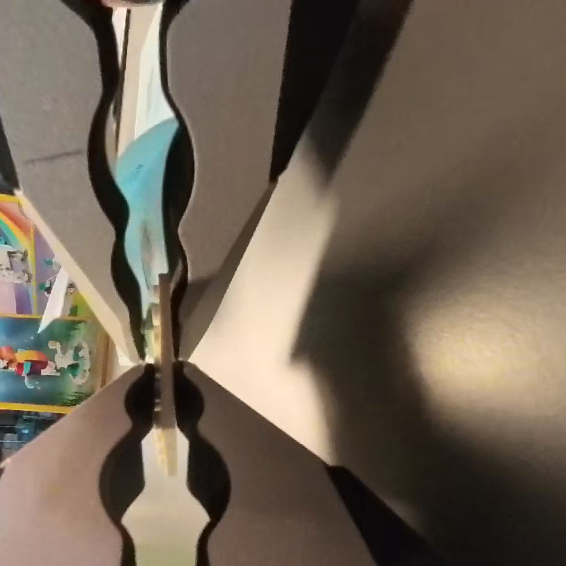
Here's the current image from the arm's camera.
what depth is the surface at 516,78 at 0.105 meters
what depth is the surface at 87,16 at 0.119 meters
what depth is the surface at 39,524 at 0.070 meters
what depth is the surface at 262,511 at 0.081 meters
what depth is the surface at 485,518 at 0.086 meters
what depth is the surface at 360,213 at 0.137 meters
